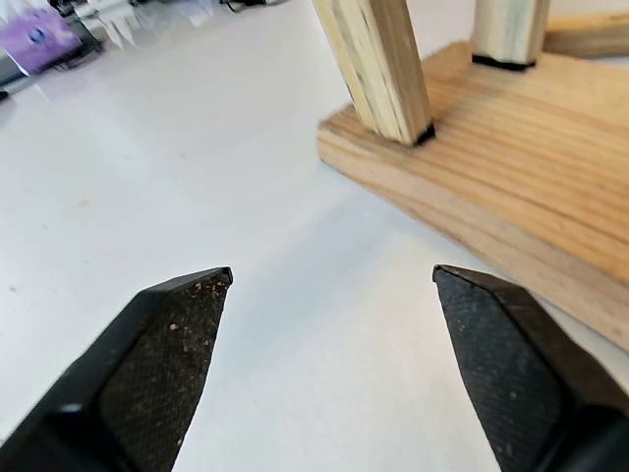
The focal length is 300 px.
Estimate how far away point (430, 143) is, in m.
0.159
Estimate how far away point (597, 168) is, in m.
0.125
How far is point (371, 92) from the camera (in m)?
0.145
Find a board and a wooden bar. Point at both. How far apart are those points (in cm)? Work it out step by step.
Board: pixel (521, 177), depth ~ 13.2 cm
Wooden bar: pixel (370, 31), depth ~ 12.1 cm
Offset across the image ~ 8.9 cm
Depth offset = 13.2 - 12.1 = 1.1 cm
Distance = sqrt(offset across the image**2 + depth offset**2) = sqrt(8.9**2 + 1.1**2) = 9.0 cm
